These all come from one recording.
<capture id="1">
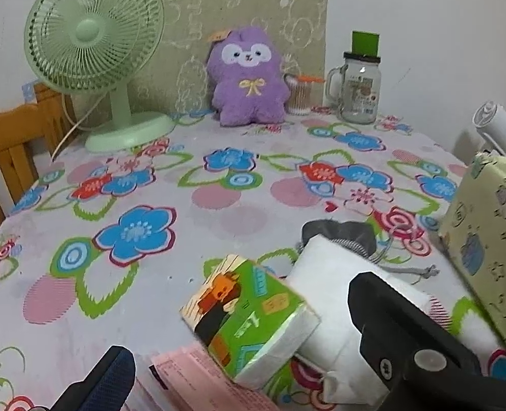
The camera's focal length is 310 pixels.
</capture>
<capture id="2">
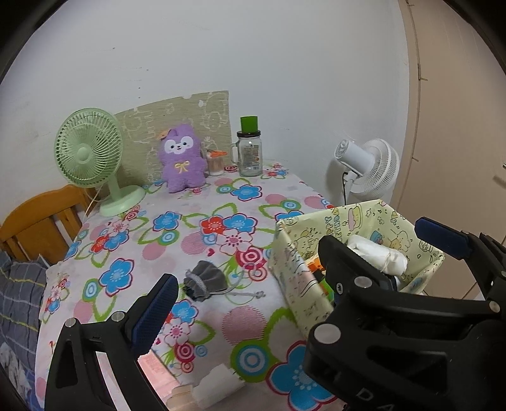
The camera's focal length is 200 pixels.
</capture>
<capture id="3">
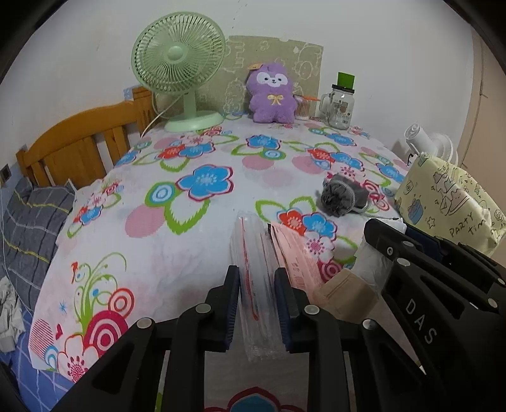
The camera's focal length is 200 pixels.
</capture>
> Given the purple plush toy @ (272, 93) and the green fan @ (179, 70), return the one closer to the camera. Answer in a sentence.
The closer one is the green fan.
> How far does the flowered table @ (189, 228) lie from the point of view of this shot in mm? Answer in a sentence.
That's 209 millimetres.
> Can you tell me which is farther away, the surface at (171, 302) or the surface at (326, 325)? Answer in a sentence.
The surface at (171, 302) is more distant.
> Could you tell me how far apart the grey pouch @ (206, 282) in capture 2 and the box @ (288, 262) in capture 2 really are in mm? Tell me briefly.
About 117 millimetres.
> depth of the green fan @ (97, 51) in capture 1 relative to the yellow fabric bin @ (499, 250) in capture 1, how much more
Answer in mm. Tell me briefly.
Close to 202 millimetres.
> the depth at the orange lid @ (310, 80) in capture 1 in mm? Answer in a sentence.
It's 580 millimetres away.
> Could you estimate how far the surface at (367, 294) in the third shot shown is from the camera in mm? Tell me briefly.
Estimated at 105 millimetres.
